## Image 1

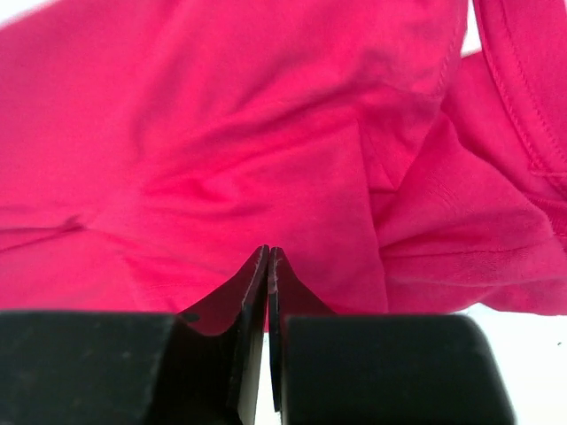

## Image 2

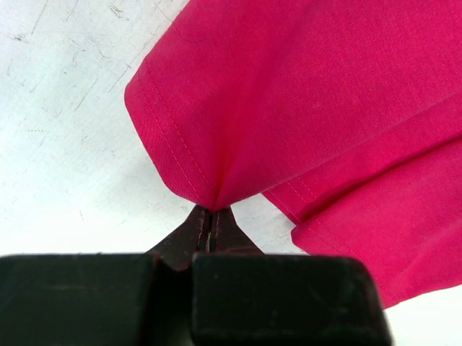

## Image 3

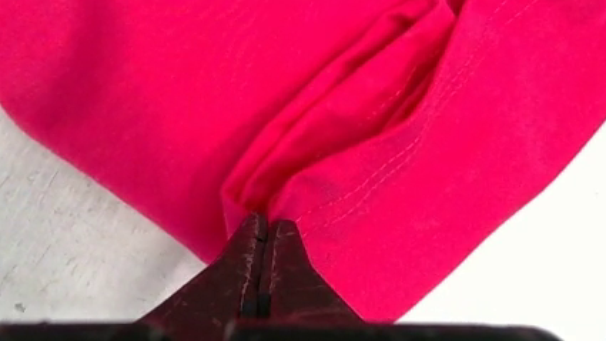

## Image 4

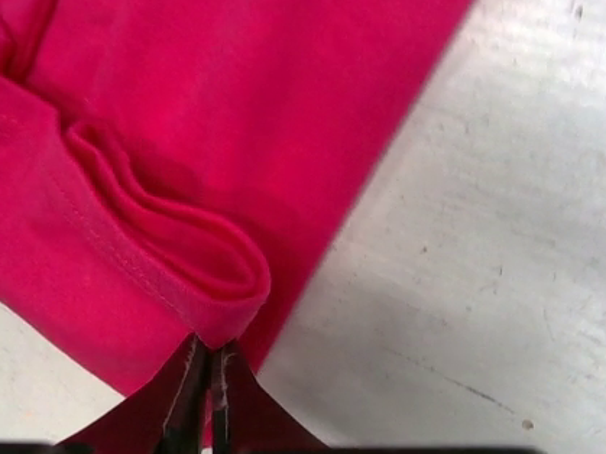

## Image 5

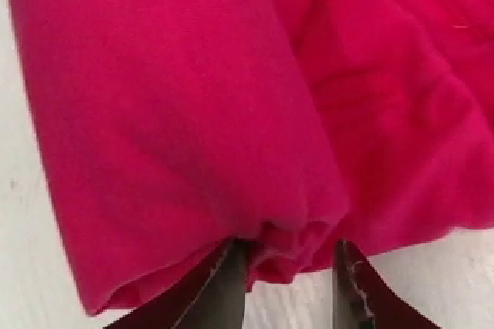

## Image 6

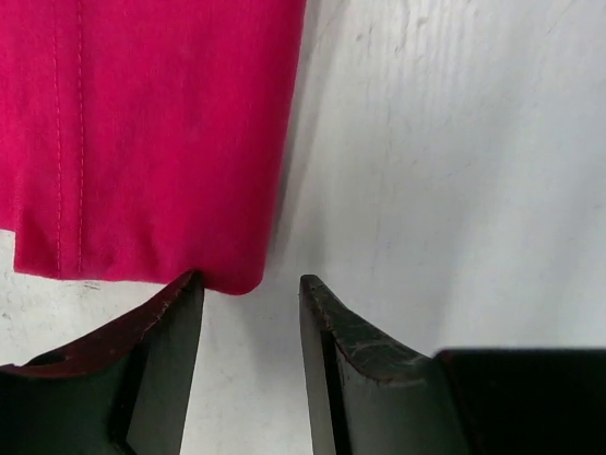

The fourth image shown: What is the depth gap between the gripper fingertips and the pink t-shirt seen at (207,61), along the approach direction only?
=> 65 millimeters more.
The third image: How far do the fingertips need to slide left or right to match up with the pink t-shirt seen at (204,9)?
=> Should be 19 millimeters to the left.
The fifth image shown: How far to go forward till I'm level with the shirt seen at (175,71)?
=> 41 millimeters ahead.
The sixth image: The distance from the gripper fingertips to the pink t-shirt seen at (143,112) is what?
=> 65 millimeters in a straight line.
